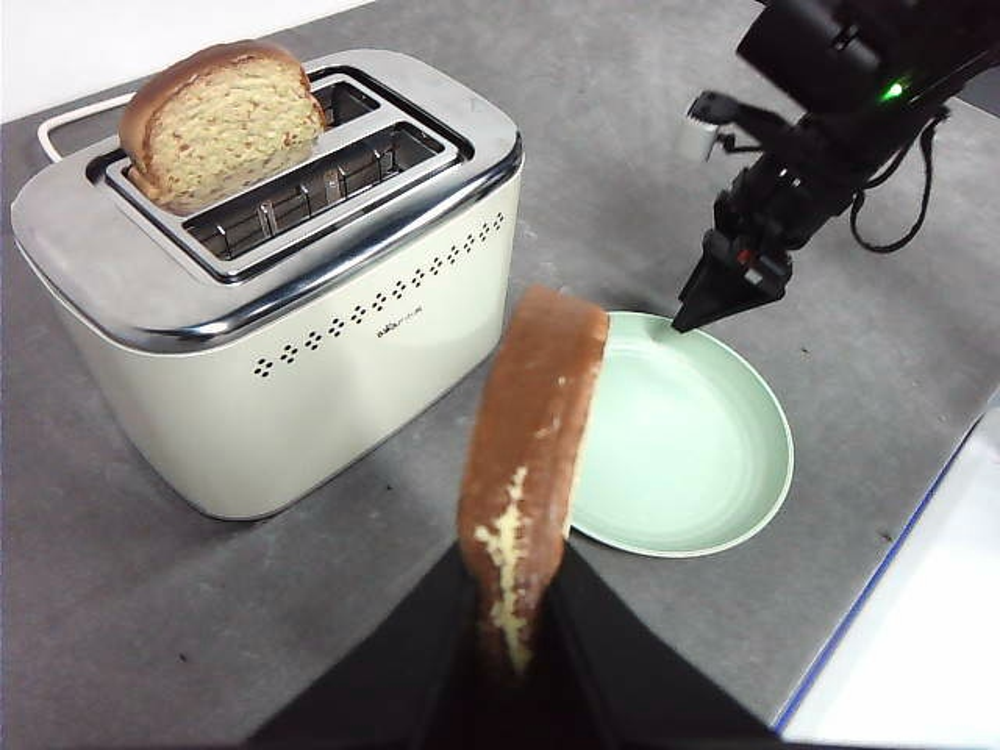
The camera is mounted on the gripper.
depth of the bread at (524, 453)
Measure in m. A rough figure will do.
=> The depth is 0.09 m.
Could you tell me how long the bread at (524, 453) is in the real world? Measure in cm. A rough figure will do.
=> Roughly 5 cm at its longest.
